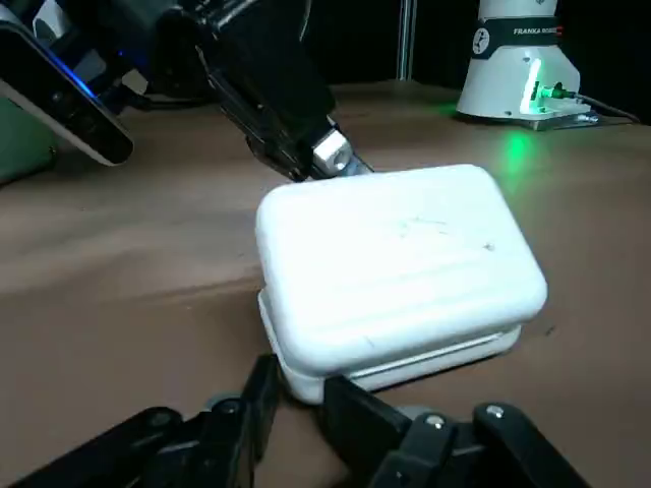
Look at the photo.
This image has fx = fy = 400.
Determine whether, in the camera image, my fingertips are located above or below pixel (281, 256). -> below
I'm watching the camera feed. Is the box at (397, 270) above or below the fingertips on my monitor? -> above
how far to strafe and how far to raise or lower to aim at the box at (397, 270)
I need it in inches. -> 1.4 inches right, then 1.7 inches up
